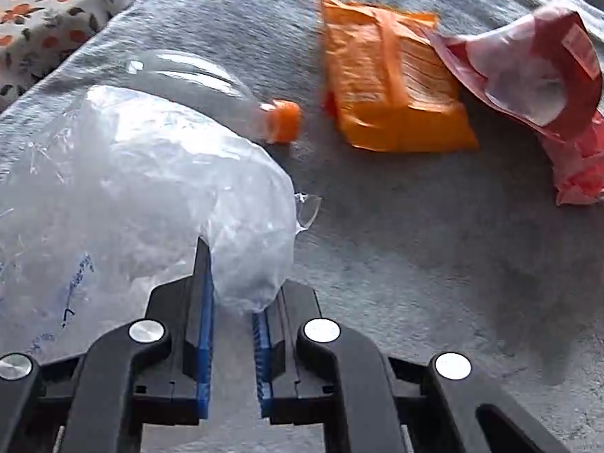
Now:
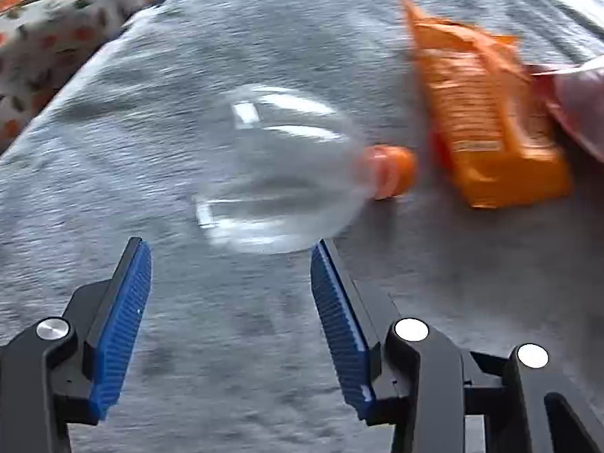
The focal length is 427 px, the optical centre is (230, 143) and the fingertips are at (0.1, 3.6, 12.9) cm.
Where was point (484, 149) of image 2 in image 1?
[367, 100]
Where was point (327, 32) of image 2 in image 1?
[254, 19]
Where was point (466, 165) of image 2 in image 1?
[347, 113]
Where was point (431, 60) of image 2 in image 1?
[330, 33]
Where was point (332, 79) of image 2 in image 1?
[250, 55]
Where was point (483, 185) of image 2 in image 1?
[365, 129]
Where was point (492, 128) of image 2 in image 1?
[377, 83]
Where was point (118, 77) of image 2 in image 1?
[87, 61]
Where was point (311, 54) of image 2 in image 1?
[236, 37]
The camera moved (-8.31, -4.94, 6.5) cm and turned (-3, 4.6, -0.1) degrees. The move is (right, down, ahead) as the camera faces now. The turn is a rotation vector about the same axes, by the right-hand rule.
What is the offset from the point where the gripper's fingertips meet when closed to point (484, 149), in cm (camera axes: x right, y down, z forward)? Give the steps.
In image 1: (367, 100)
Lens distortion: too large to triangulate
Depth by eye ≈ 22.8 cm
Right of the camera ≈ 15.6 cm
Down from the camera ≈ 0.4 cm
From the fingertips = (right, down, depth) - fingertips = (15.6, 0.4, 22.8) - (0.1, 3.6, 12.9) = (15.5, -3.2, 9.9) cm
Between the fingers? no
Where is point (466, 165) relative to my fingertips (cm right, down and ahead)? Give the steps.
In image 1: (347, 113)
Lens distortion: too large to triangulate
Depth by eye ≈ 22.6 cm
Right of the camera ≈ 14.1 cm
Down from the camera ≈ 1.3 cm
From the fingertips = (right, down, depth) - fingertips = (14.1, 1.3, 22.6) - (0.1, 3.6, 12.9) = (14.0, -2.3, 9.7) cm
Between the fingers? no
